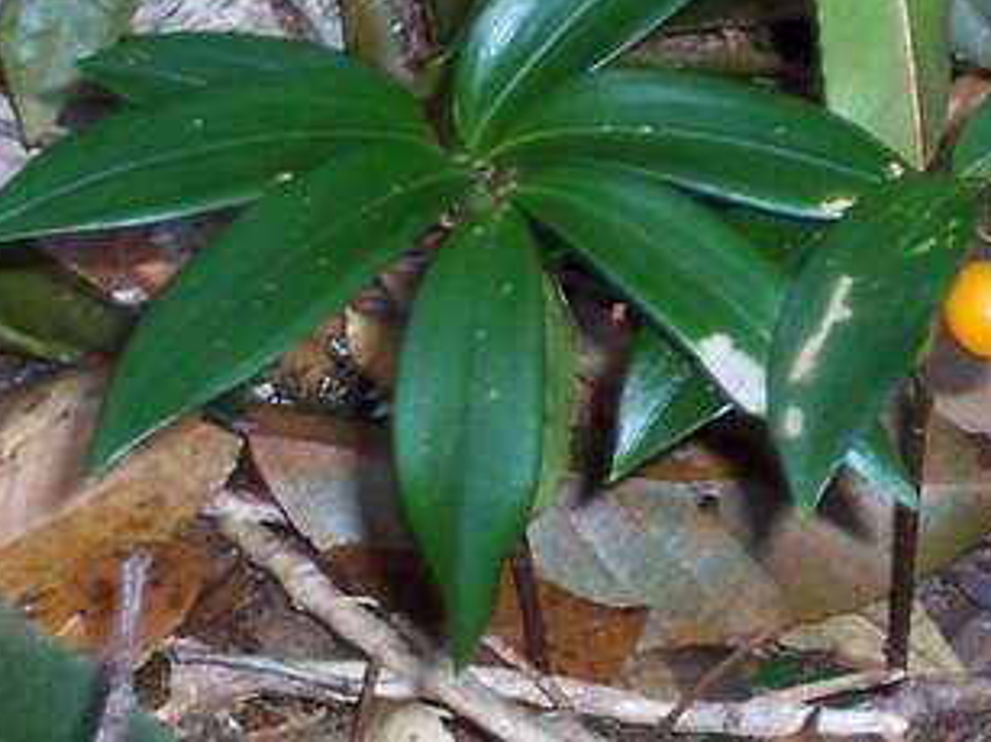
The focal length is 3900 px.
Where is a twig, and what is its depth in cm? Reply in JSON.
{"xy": [582, 695], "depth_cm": 60.6}
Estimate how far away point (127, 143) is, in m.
0.493
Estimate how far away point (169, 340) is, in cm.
47.6
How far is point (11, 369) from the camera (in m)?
0.660
